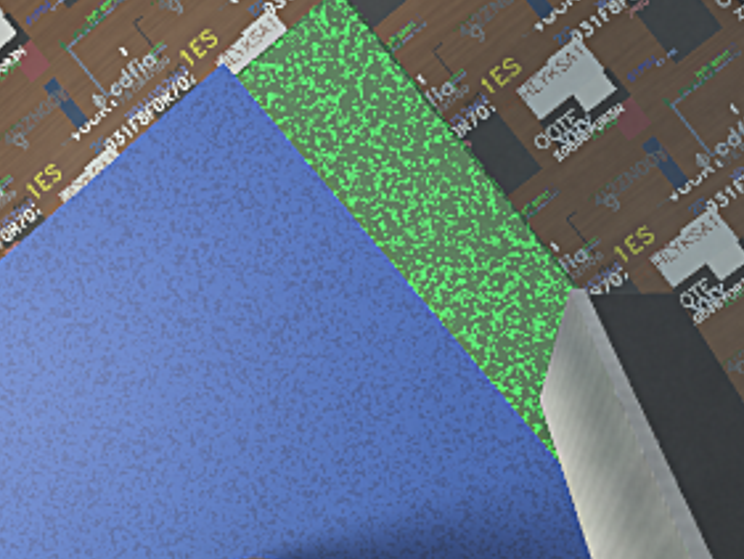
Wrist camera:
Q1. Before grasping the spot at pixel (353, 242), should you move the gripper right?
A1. Yes

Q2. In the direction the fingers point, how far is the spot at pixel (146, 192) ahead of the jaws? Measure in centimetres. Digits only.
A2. 18.9

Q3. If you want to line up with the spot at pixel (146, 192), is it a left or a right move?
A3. left

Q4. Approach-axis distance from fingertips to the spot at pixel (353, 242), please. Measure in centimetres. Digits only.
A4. 17.2

